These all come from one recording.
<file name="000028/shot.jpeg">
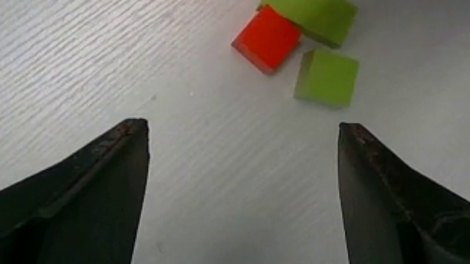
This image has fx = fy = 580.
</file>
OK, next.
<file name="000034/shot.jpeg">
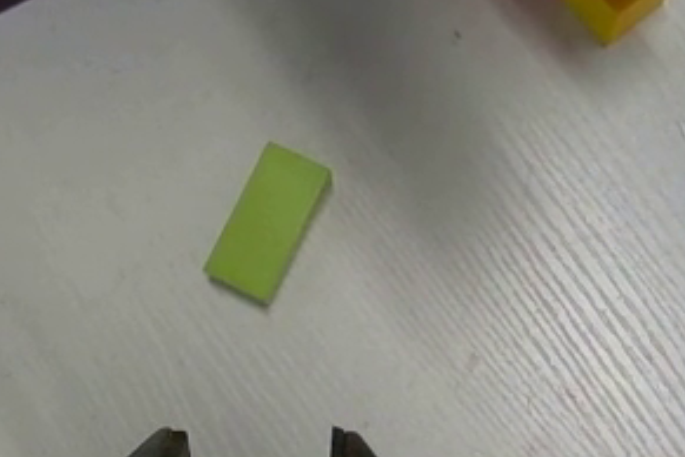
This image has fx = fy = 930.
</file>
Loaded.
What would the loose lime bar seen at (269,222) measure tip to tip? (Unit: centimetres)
5.2 cm.
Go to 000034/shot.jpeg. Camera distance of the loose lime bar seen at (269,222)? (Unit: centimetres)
31.5 cm.
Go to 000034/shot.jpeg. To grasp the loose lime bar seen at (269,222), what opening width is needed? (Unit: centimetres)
2.7 cm.
